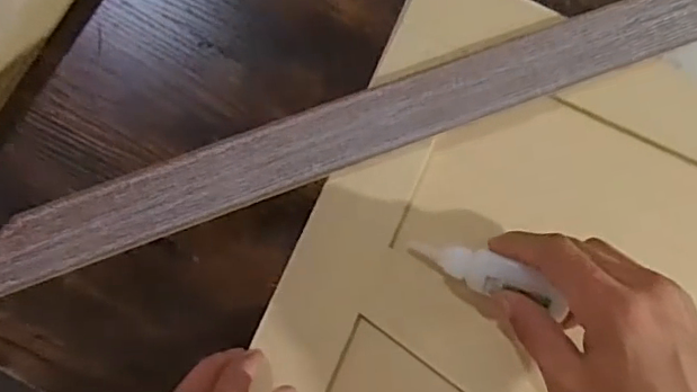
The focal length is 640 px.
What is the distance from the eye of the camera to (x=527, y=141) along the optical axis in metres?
0.383

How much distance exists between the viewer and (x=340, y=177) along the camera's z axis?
36.8cm

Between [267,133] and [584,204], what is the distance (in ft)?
0.639

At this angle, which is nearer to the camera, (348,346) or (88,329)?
(348,346)

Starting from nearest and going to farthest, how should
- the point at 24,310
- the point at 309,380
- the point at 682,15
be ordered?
1. the point at 309,380
2. the point at 682,15
3. the point at 24,310

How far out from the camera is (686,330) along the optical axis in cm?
28.7

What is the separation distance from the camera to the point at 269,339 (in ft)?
1.176

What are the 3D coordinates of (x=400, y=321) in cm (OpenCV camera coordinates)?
(3.0, 7.2, 36.8)

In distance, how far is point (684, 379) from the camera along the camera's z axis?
0.274 m

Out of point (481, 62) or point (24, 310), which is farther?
point (24, 310)

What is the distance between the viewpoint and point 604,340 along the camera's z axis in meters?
0.285

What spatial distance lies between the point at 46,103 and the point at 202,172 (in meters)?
0.206

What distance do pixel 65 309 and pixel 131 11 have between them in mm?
233

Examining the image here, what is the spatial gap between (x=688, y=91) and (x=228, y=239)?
1.099 feet

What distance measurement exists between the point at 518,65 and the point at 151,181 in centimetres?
22.5

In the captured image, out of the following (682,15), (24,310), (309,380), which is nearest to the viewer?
(309,380)

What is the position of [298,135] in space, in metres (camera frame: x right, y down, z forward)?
(-0.029, -0.035, 0.369)

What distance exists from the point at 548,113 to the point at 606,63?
1.93 inches

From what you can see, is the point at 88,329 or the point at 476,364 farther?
the point at 88,329

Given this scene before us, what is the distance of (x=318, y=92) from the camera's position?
0.504 meters

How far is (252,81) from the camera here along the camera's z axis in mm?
506

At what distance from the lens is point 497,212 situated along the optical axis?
0.383 metres

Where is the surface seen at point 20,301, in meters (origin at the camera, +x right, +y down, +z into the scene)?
(-0.236, 0.075, 0.464)
